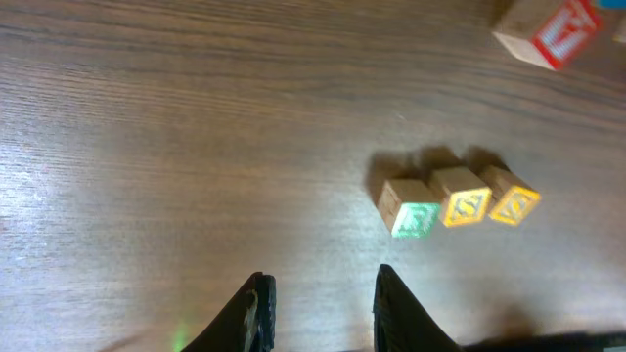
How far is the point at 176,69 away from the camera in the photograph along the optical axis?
0.17 meters

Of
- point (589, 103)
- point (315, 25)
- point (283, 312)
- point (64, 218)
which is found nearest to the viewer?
point (315, 25)

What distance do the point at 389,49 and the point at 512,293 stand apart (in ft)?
1.08

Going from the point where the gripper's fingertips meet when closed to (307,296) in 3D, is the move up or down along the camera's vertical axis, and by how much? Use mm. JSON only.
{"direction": "down", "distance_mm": 78}

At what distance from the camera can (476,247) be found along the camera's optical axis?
300 millimetres

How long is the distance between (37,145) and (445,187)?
25.2cm

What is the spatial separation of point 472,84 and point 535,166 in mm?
106

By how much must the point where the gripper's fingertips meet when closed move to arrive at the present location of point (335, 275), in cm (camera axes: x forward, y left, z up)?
(18.8, -2.1, -5.4)

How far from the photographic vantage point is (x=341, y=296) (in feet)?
1.00

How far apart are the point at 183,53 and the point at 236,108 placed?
0.04m

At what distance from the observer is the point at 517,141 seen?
0.777 feet

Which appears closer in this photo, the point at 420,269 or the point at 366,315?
the point at 420,269

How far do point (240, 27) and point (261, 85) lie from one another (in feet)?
0.10

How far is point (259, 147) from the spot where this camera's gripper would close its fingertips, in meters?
0.12

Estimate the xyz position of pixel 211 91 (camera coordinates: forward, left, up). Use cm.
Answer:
(17.6, 5.7, 4.7)

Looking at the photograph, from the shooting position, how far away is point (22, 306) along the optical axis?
0.24m

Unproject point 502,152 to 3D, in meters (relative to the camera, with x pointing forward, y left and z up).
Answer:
(0.240, -0.144, 0.019)

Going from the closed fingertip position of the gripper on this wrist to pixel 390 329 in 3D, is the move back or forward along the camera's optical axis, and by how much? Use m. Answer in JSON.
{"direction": "back", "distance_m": 0.024}

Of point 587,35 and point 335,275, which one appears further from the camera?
point 335,275

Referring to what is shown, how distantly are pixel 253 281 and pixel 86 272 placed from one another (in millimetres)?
211

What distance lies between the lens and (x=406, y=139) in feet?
0.71

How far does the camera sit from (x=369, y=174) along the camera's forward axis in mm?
229

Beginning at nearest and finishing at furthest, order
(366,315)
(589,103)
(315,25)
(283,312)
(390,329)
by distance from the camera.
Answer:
(390,329), (315,25), (589,103), (283,312), (366,315)

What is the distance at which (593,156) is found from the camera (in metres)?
0.26

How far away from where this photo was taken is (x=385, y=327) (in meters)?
0.07

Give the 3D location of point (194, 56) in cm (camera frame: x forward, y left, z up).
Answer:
(16.5, 6.2, 6.3)

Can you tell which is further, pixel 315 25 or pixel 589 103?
pixel 589 103
